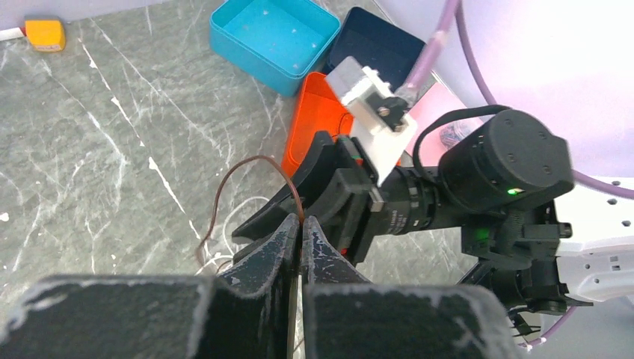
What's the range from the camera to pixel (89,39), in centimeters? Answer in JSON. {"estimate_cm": 51.2}
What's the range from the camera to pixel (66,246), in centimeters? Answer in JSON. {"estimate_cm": 40.0}
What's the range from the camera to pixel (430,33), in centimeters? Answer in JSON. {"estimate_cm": 74.6}
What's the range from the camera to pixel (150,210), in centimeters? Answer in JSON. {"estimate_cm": 44.4}
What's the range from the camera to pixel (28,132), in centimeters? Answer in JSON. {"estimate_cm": 43.5}
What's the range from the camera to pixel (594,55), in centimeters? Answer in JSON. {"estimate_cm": 54.0}
